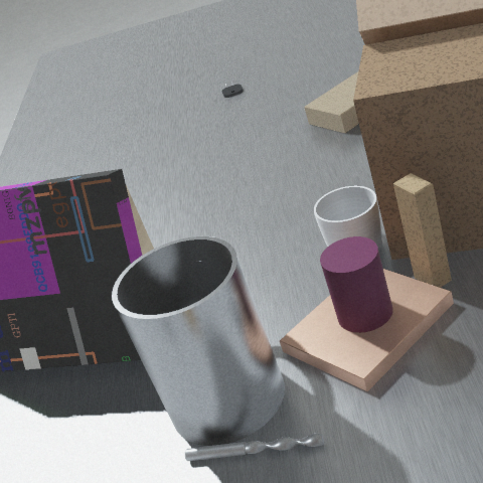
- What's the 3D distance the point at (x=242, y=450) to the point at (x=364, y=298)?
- Approximately 0.117 m
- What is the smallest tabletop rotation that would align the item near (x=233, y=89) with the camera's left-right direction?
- Approximately 80°
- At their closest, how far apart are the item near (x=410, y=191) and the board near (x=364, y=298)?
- Approximately 0.004 m
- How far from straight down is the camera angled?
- Approximately 58°
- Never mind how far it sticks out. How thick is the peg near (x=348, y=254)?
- Approximately 0.037 m
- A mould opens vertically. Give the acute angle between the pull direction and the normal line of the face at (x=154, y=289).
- Approximately 90°
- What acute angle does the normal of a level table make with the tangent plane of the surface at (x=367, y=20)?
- Approximately 49°
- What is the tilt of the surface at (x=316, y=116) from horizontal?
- Approximately 90°
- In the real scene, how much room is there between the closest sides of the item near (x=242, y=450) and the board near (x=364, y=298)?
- Approximately 0.043 m
